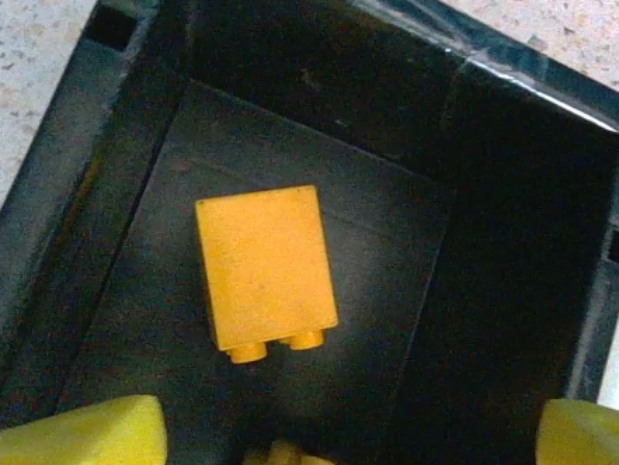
point (563,246) rearward offset from point (70,134): 1.4 inches
more remote of the black bin at (118,114) and point (433,235): Point (433,235)
point (111,108) vs point (100,295) closest: Point (111,108)
point (494,94) to the black bin at (118,114) straight line: 3.1 inches
depth reading for point (494,94): 4.7 inches
depth to point (618,269): 4.5 inches
3D distance between point (433,235) and point (618,269): 3.0 inches
